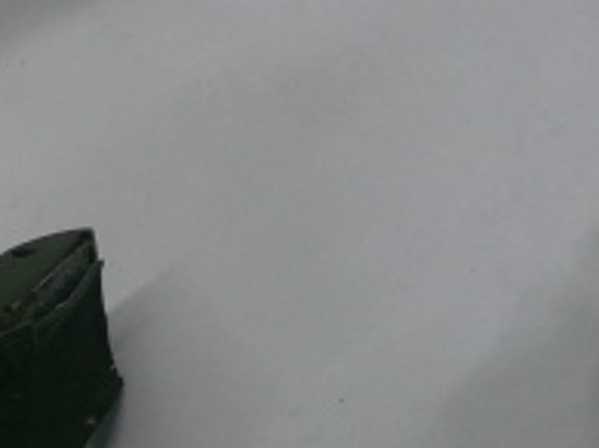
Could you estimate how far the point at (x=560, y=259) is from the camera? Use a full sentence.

The distance between the lens and the point at (x=560, y=259) is 10.6 centimeters.

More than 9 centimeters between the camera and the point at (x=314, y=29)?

Yep

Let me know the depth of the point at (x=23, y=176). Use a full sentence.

The point at (x=23, y=176) lies at roughly 11.7 centimeters from the camera.

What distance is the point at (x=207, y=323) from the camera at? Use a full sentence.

Relative to the camera, the point at (x=207, y=323) sits at a depth of 10.2 centimeters.

